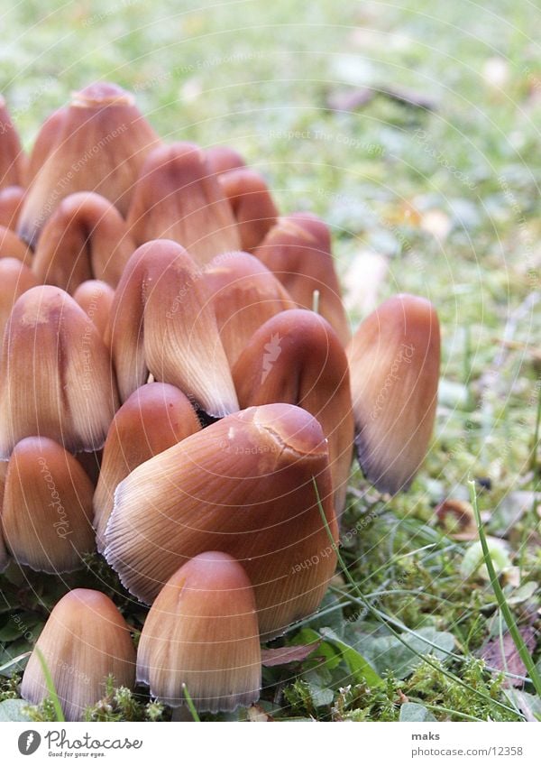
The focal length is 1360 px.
**What's the minimum gripper opening that fits around the mushroom at pixel (x=234, y=511)? Answer in centimeters. Round it. Say it as you would aloud.**
Four centimetres.

